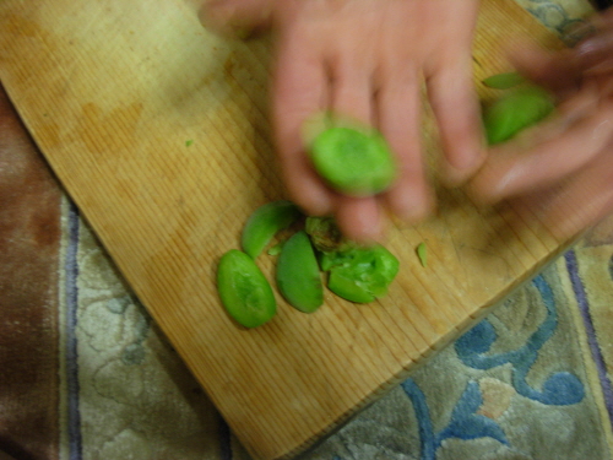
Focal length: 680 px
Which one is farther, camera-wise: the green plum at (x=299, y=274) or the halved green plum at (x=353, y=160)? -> The green plum
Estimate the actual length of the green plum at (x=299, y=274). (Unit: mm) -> 37 mm
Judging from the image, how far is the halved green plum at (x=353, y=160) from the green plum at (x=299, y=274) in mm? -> 78 mm
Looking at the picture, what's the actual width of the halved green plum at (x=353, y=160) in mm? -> 27 mm
